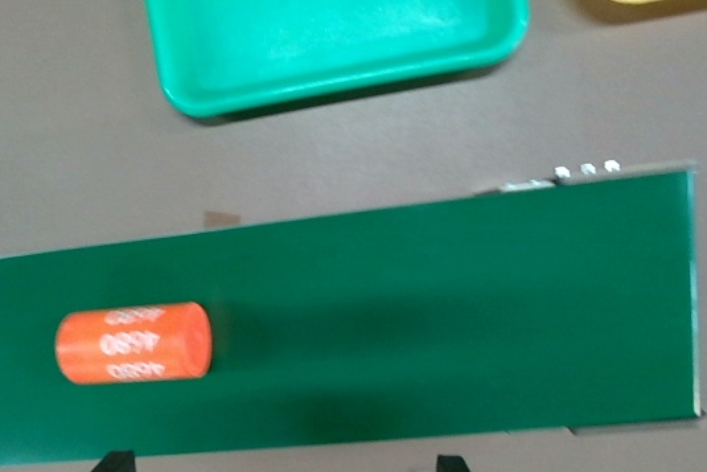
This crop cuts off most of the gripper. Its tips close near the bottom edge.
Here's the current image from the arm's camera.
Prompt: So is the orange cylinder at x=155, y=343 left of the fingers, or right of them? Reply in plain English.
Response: To grasp the orange cylinder at x=155, y=343, the jaws have to slide left.

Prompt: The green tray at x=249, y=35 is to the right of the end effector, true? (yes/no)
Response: No

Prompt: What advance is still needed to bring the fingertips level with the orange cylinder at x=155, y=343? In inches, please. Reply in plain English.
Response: Moving straight along its axis, the tool tip reaches the level of the orange cylinder at x=155, y=343 after 5 inches.

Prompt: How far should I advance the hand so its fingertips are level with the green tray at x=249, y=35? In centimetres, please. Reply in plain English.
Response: Moving straight along its axis, the tool tip reaches the level of the green tray at x=249, y=35 after 23 centimetres.

